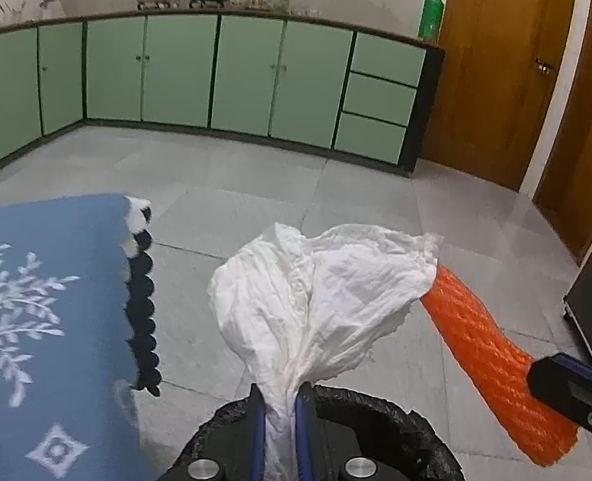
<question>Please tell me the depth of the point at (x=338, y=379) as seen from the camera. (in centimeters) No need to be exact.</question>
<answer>82 cm</answer>
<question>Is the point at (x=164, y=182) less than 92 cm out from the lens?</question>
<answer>no</answer>
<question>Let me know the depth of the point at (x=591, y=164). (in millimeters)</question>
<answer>1862 mm</answer>
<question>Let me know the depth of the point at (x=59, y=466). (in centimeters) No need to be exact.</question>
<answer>13 cm</answer>
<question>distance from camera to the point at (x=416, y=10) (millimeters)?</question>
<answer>2020 mm</answer>
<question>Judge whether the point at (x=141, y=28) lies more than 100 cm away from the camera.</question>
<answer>yes</answer>
